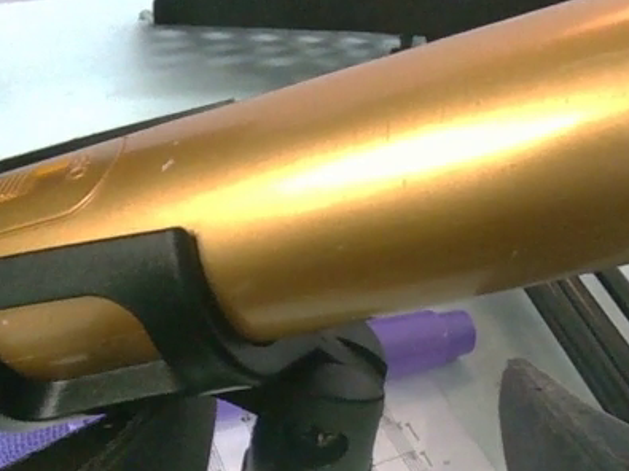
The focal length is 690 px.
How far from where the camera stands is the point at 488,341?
38.5 centimetres

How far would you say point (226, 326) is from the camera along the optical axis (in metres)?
0.087

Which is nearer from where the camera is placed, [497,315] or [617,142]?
[617,142]

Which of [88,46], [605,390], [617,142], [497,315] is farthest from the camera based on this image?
[88,46]

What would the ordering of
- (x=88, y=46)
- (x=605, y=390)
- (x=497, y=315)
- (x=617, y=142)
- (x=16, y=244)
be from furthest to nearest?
(x=88, y=46) > (x=497, y=315) > (x=605, y=390) > (x=16, y=244) > (x=617, y=142)

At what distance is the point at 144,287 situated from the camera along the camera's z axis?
0.276 ft

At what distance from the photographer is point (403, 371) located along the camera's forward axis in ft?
1.152

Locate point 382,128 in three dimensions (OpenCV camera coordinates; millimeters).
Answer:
(8, -12, 78)

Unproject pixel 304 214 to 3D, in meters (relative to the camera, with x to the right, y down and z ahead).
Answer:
(-0.001, -0.002, 0.079)

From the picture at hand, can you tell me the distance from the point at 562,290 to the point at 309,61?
36.0 cm

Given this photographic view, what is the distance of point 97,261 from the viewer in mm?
86

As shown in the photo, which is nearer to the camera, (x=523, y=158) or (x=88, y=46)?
(x=523, y=158)

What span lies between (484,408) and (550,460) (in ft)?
0.826

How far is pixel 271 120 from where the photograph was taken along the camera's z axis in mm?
85

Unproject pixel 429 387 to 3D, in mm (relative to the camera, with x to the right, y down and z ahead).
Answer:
(60, 79, 349)

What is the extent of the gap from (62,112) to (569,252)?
1.633 feet

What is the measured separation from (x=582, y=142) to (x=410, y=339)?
11.32 inches

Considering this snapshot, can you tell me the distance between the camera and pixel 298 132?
82 millimetres

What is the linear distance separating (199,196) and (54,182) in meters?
0.023

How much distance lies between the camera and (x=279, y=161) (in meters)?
0.081

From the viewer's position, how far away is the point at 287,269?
82mm

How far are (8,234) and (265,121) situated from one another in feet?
0.123

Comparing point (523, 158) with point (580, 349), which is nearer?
point (523, 158)
